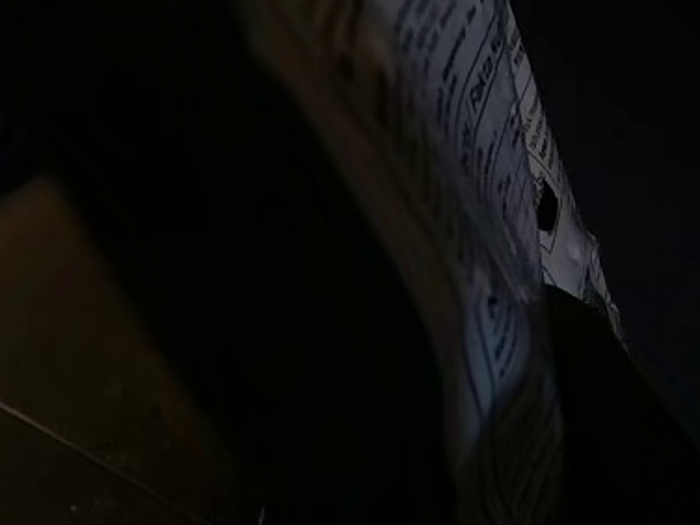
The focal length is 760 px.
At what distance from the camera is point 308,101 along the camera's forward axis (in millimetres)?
50

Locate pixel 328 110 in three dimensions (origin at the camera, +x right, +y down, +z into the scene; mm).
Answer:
(-1, -10, 51)

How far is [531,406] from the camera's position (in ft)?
0.219

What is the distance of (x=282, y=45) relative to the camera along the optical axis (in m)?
0.048

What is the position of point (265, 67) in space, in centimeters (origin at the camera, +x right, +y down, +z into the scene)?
(-0.5, -1.3, 4.9)

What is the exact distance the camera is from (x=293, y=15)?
0.158 ft

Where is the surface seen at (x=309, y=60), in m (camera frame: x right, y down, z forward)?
(-0.003, -0.014, 0.050)

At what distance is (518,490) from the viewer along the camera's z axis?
2.58 inches

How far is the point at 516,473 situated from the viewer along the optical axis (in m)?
0.065

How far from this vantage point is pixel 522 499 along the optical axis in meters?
0.066

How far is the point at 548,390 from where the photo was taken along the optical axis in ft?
0.228

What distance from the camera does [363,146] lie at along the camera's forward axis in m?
0.054
